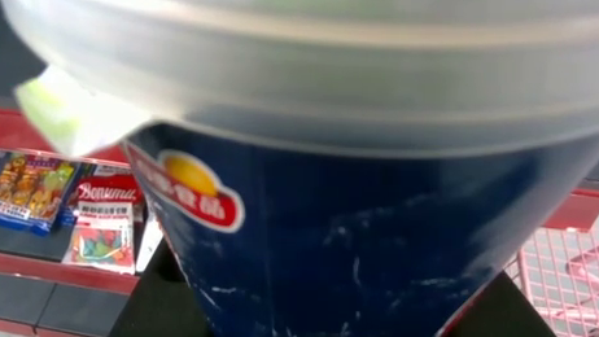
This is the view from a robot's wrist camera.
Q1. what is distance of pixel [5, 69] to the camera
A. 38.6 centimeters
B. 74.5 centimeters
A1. A

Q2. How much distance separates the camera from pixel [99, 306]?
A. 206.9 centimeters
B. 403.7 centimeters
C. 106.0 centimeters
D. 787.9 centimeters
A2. C

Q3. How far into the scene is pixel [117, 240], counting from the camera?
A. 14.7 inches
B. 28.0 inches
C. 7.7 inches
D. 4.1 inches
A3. B

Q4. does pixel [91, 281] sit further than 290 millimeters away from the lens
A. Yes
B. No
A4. A

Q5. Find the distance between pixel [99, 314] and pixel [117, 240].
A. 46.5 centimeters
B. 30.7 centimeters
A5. A

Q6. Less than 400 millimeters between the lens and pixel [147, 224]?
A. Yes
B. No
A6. B

